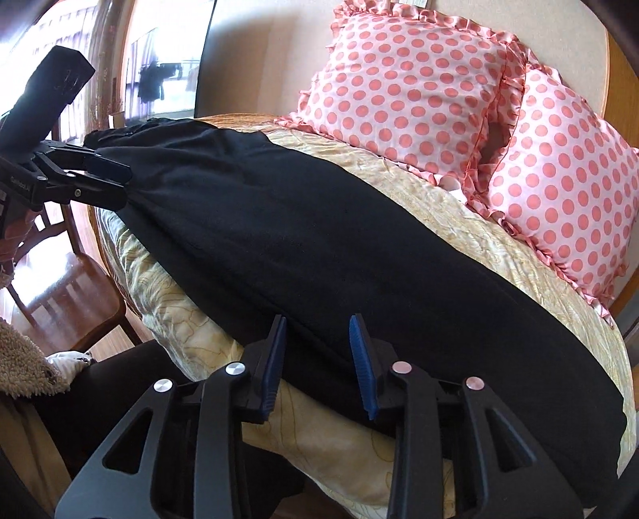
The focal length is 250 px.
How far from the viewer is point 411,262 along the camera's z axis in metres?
0.165

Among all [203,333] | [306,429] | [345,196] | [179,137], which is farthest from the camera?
[179,137]

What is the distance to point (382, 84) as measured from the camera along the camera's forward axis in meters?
0.419

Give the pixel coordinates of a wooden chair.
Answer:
[67,288]

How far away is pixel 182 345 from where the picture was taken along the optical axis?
4.48 inches

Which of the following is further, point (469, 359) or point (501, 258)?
point (501, 258)

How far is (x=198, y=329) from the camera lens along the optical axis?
4.68 inches

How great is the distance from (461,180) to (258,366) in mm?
480

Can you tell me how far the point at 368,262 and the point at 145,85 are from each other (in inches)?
63.24

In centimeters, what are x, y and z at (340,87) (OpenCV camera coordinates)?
(4.8, -39.5, 46.6)

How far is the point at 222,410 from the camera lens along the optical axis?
55 mm

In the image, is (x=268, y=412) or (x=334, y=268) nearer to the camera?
(x=268, y=412)

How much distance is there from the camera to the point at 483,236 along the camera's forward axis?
0.985 feet

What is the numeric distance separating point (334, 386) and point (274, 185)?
182mm

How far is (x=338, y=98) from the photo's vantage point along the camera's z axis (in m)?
0.473

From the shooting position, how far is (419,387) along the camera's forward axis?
6.4 cm

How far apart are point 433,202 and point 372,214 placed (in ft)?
0.686

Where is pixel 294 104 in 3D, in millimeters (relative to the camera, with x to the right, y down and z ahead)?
(-83, -513, 698)
